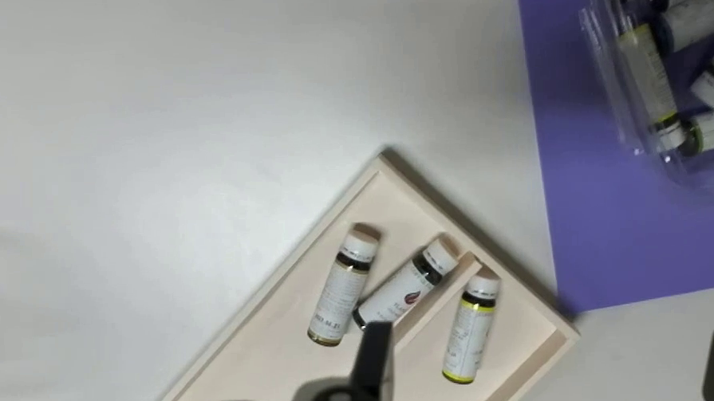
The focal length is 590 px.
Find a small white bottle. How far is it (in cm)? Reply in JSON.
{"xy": [350, 268], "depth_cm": 37.1}
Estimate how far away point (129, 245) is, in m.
0.381
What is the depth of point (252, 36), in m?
0.346
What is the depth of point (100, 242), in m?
0.379
